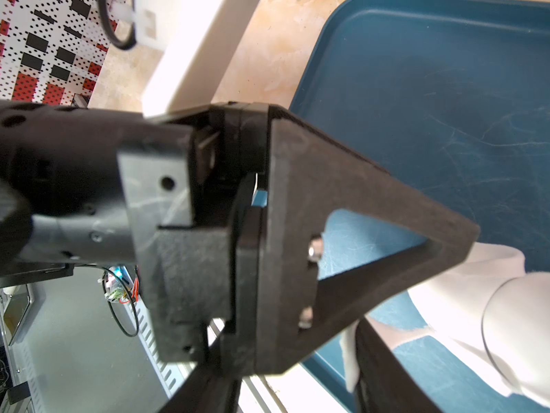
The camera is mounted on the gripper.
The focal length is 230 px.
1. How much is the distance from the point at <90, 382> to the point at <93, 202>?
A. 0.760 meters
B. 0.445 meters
B. 0.445 meters
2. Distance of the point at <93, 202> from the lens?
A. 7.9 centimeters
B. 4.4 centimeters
A. 7.9 centimeters
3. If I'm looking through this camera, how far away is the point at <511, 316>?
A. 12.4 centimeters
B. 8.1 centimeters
A. 12.4 centimeters
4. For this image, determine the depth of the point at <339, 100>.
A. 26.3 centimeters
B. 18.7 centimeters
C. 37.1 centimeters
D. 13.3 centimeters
B. 18.7 centimeters
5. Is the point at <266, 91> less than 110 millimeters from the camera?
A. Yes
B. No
B. No
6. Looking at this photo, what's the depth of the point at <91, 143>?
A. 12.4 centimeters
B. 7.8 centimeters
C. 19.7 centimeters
B. 7.8 centimeters
